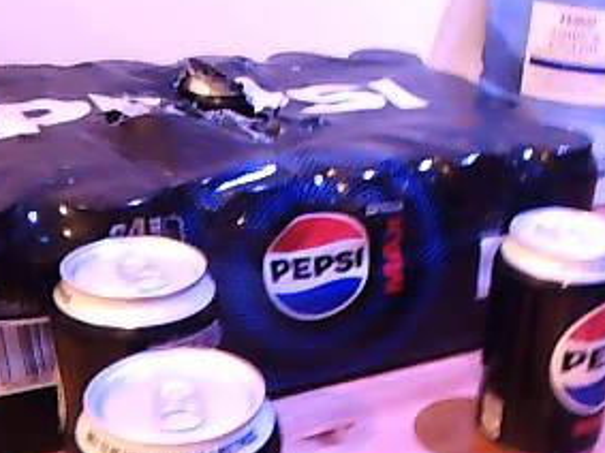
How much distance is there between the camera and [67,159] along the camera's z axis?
48.4 cm

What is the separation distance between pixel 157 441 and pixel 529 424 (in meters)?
0.225

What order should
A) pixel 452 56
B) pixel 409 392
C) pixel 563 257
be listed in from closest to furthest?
pixel 563 257 → pixel 409 392 → pixel 452 56

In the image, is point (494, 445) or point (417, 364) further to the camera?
point (417, 364)

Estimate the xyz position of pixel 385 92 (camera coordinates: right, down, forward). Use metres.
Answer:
(0.054, -0.086, 0.635)

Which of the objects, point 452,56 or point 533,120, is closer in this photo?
point 533,120

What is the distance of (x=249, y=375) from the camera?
317mm

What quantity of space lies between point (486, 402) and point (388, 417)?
2.17 inches

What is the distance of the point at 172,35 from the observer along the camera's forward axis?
711mm

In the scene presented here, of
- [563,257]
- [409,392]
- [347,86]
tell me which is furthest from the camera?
[347,86]

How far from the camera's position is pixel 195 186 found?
46.5cm

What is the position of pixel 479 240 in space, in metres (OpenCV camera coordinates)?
(0.100, 0.007, 0.540)

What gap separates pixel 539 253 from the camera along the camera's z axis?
0.424 meters

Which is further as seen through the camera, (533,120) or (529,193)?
(533,120)

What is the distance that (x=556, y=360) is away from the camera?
428mm

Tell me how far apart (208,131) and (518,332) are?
0.659ft

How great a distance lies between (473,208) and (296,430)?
15.7 cm

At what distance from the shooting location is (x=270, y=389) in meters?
0.507

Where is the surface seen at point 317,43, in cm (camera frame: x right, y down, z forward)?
(1.3, -13.8, 75.8)

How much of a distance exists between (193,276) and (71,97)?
239 millimetres

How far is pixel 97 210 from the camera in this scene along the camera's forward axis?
436mm

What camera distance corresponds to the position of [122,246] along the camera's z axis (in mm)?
402

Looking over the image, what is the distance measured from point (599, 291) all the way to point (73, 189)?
237 millimetres
